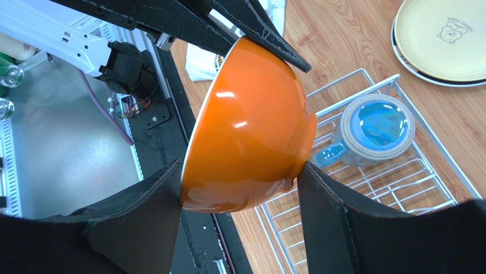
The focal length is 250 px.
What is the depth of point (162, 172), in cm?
11.9
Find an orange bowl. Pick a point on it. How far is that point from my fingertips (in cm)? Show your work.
Where the fingertips would meet: pixel (238, 164), depth ~ 14.9 cm
Orange bowl: pixel (252, 138), depth ~ 11.4 cm
Ahead = object depth - fingertip depth = 11.4 - 14.9 = -3.5 cm
Right of the fingertips ~ 0.6 cm
Down from the fingertips ~ -1.6 cm
Total distance = sqrt(ahead**2 + right**2 + down**2) = sqrt((-3.5)**2 + 0.6**2 + (-1.6)**2) = 3.9 cm
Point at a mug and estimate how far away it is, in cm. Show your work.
Location: (373, 133)
Opposite edges: (339, 120), (394, 157)
Apparent size = sqrt((394 - 339)**2 + (157 - 120)**2) = 66 px
Actual size ~ 7.6 cm
Depth = focal length * actual size / apparent size = 250 * 7.6 / 66 = 28.8 cm
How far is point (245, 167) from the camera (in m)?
0.117
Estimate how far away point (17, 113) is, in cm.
69.1
